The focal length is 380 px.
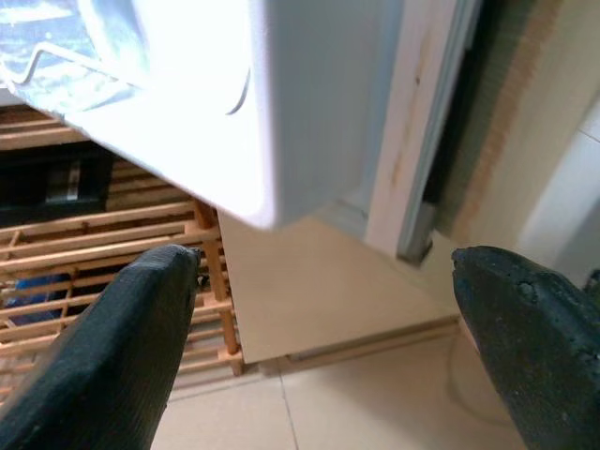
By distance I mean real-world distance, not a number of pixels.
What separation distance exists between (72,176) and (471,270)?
64.2 cm

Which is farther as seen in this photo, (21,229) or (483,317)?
(21,229)

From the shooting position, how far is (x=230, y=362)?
824 mm

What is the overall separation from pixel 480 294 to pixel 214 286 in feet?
1.941

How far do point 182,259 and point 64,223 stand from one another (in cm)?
57.8

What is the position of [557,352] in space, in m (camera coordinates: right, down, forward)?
(0.043, 0.022, 0.063)

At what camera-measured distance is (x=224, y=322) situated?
0.726 metres

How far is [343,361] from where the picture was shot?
867mm

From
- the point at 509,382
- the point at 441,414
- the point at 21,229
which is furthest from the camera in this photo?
the point at 441,414

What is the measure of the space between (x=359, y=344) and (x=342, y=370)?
0.072 meters

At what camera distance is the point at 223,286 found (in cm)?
64.0

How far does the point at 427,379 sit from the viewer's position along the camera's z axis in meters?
0.847

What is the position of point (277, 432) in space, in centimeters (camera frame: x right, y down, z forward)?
(-4.6, 42.7, 76.2)

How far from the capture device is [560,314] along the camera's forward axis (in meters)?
0.064

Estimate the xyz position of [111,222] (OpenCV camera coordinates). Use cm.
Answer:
(-28.8, 0.3, 57.4)

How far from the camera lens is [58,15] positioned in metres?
0.289

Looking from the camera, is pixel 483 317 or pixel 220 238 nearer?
pixel 483 317

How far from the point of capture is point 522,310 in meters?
0.071

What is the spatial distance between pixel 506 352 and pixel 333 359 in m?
0.844

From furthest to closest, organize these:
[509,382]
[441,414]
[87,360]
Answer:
[441,414] → [509,382] → [87,360]

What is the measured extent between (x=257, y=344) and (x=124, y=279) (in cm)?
73.6

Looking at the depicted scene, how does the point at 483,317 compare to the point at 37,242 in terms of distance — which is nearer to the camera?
the point at 483,317

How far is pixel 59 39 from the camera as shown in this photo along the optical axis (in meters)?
0.296
